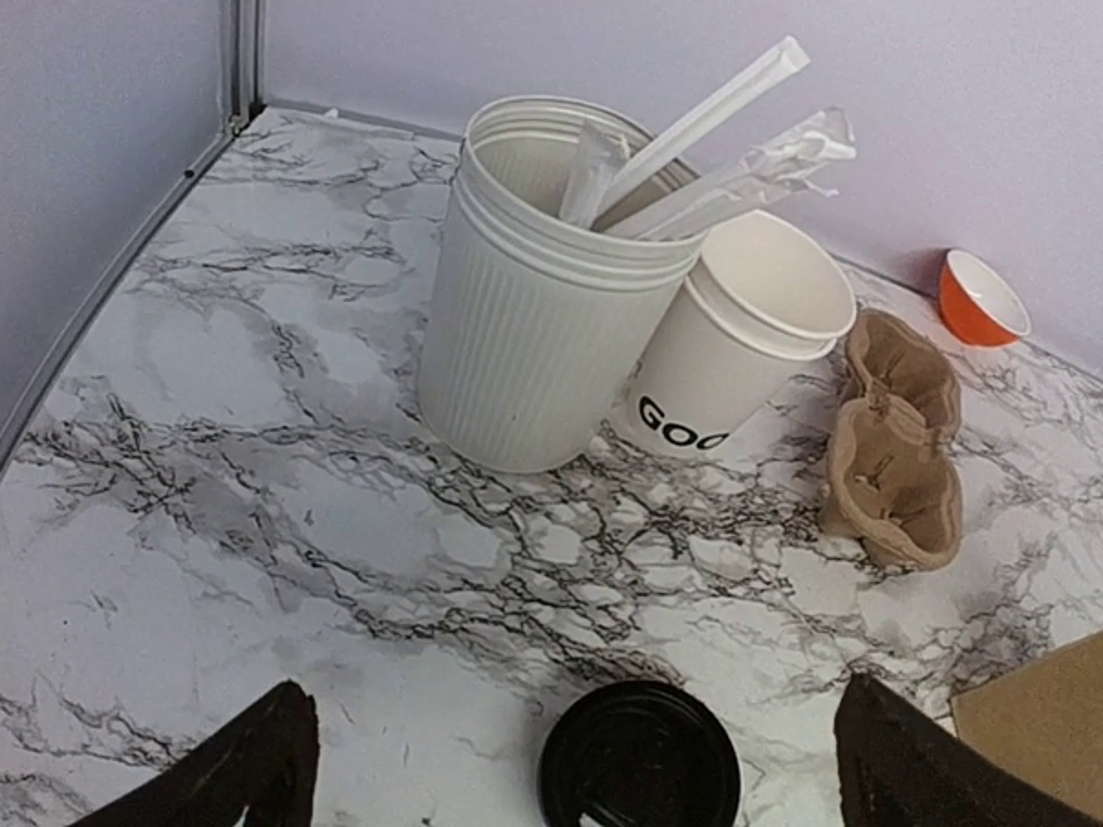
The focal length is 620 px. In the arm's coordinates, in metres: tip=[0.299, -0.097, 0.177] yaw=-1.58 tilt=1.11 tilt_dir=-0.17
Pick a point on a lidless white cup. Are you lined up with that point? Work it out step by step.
Lidless white cup: at (706, 359)
Spot straight below the gripper: (457, 769)
Offset right in the image ≈ 0.090 m
Offset up in the image ≈ 0.170 m
Image right, in the arm's axes = (cos(yaw), sin(yaw)) = (cos(-1.58), sin(-1.58)) = (-0.009, -1.000)
Image up, in the arm's axes = (-sin(yaw), cos(yaw)) = (1.000, -0.009)
Move = offset right · image right + offset up · image up = 0.090 · (-0.009, -1.000) + 0.170 · (1.000, -0.009) = (0.169, -0.092) m
Goal = tip + move = (0.299, -0.097) + (0.169, -0.092) = (0.468, -0.189) m
Distance to move = √(0.169² + (-0.092)²) = 0.192 m
Lined up (within 0.02 m)? 0.192 ≥ 0.02, so no
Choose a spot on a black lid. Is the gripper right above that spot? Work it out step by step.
Black lid: at (637, 758)
Spot straight below the gripper: (457, 769)
Offset right in the image ≈ 0.078 m
Offset up in the image ≈ 0.006 m
Image right, in the arm's axes = (cos(yaw), sin(yaw)) = (cos(-1.58), sin(-1.58)) = (-0.009, -1.000)
Image up, in the arm's axes = (-sin(yaw), cos(yaw)) = (1.000, -0.009)
Move = offset right · image right + offset up · image up = 0.078 · (-0.009, -1.000) + 0.006 · (1.000, -0.009) = (0.005, -0.078) m
Goal = tip + move = (0.299, -0.097) + (0.005, -0.078) = (0.304, -0.175) m
Distance to move = √(0.005² + (-0.078)²) = 0.078 m
Lined up (within 0.02 m)? 0.078 ≥ 0.02, so no
